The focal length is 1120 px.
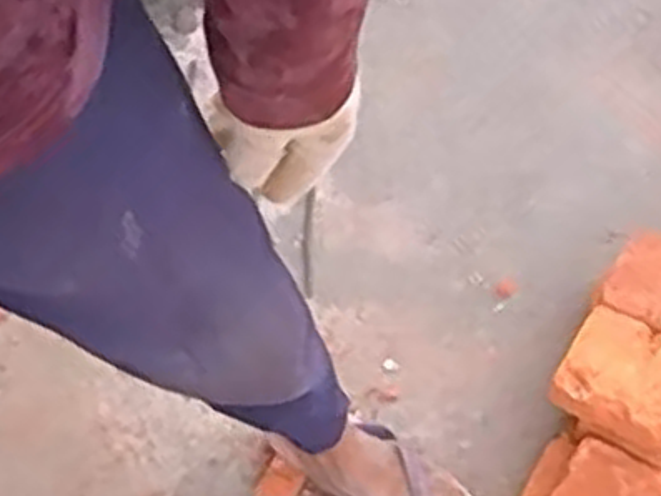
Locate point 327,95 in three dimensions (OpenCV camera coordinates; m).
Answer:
(-0.001, -0.078, 0.590)

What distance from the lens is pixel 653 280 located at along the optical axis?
1101 mm

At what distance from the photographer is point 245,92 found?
575 millimetres

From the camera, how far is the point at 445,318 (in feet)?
4.196

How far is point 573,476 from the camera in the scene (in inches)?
41.42

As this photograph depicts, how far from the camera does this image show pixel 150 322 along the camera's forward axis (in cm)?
62.2

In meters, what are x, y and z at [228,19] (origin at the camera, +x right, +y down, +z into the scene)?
(-0.046, -0.106, 0.538)

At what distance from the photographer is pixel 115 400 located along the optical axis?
123.2 cm

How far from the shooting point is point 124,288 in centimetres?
59.8

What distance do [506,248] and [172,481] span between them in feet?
1.543

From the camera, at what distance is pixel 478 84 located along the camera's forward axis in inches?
57.95

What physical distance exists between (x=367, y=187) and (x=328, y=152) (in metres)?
0.734

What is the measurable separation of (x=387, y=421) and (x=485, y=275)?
0.239 metres

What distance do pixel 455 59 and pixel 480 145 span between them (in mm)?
145

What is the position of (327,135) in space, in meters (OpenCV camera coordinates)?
(-0.001, -0.061, 0.620)

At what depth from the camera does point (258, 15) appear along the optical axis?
1.729 feet

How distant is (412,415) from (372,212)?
0.891 ft

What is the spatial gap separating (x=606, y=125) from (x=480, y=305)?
32.0cm
